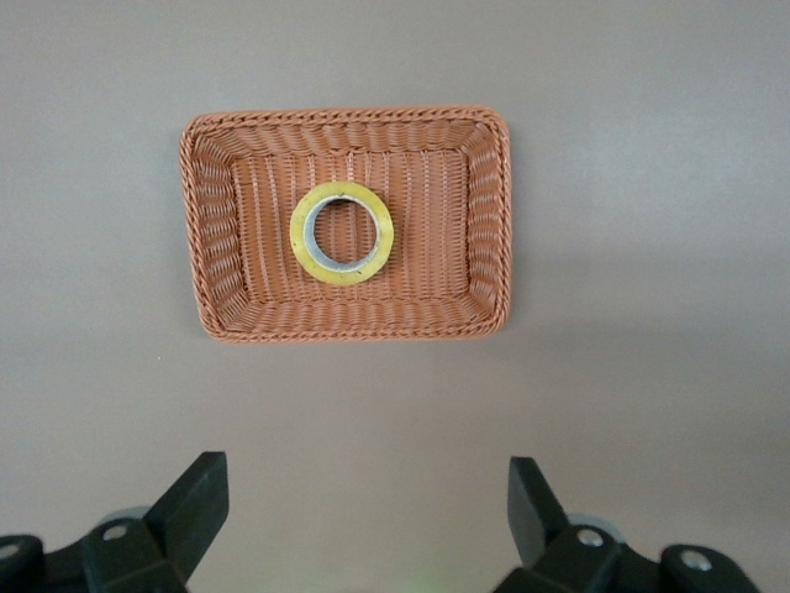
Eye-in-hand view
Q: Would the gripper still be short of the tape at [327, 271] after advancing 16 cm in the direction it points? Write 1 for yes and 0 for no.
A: 1
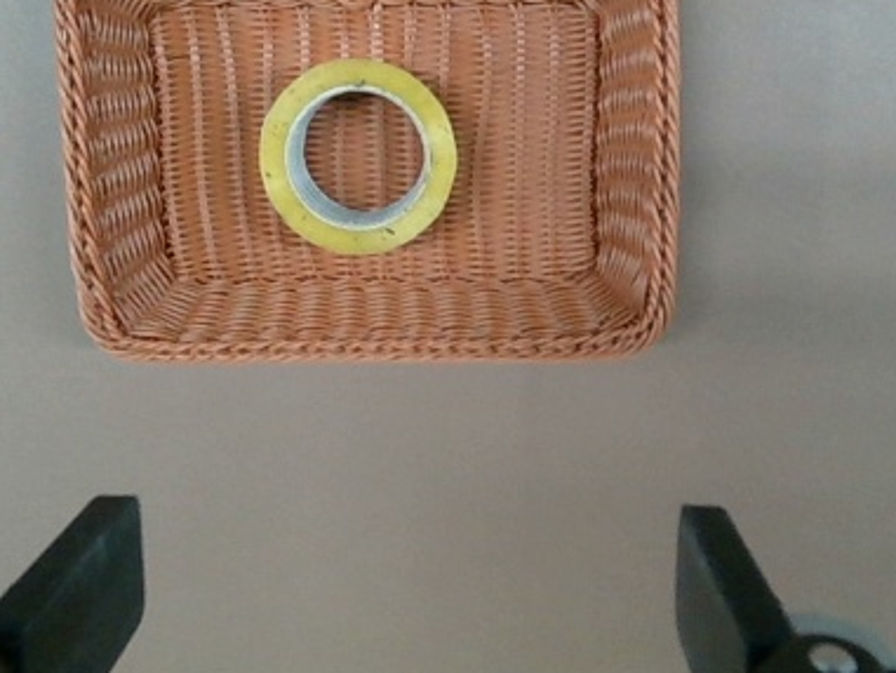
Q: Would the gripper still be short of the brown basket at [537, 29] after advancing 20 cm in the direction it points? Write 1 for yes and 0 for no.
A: 1
